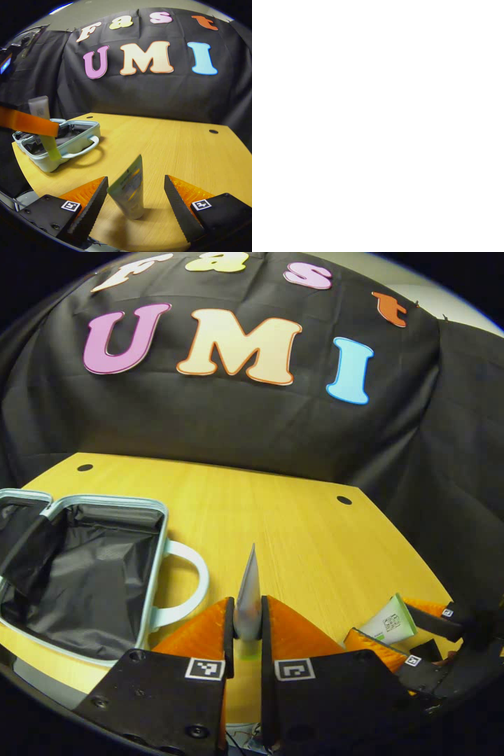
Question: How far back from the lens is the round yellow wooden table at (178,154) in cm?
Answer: About 35.3 centimetres from the camera.

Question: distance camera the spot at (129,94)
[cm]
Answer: The camera is 77.2 centimetres from the spot at (129,94).

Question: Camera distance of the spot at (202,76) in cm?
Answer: About 52.3 centimetres.

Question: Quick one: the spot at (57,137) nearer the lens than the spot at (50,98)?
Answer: yes

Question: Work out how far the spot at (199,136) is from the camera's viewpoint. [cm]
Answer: 45.9 centimetres, roughly.

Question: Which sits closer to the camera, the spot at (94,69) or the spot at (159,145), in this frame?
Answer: Should be the spot at (159,145).

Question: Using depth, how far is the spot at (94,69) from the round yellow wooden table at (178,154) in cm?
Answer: They're about 88.0 centimetres apart.

